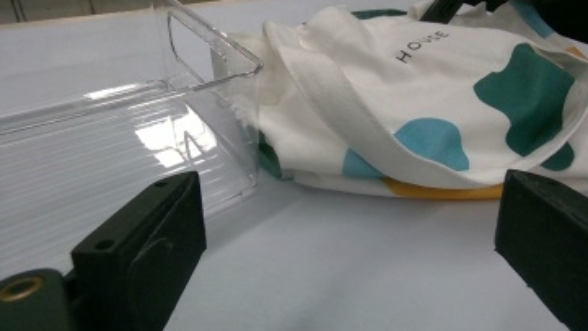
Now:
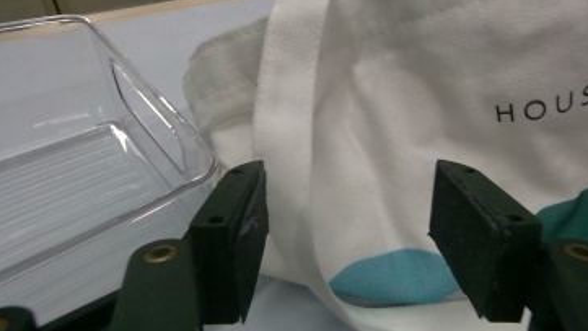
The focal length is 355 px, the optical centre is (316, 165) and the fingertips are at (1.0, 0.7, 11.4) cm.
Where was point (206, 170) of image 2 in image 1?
[251, 68]
